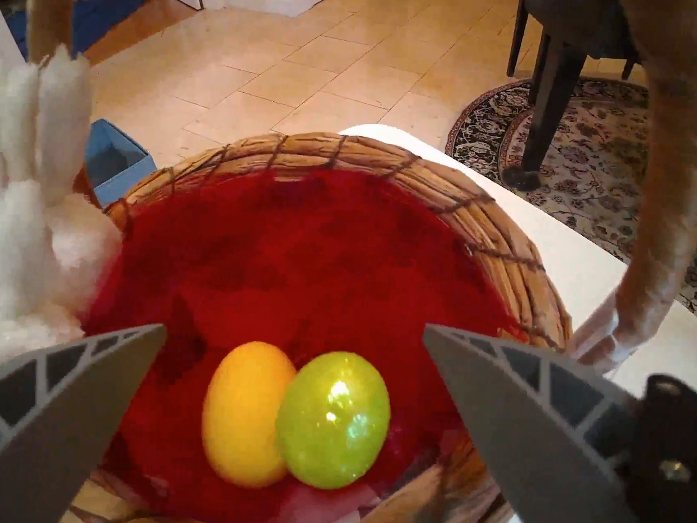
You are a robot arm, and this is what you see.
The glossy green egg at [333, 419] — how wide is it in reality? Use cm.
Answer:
Somewhere near 3.4 cm.
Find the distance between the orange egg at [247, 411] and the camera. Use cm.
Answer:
I'd estimate 13.6 cm.
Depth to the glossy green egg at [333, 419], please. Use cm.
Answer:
11.1 cm.
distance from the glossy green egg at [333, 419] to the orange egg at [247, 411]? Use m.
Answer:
Estimated: 0.038 m.
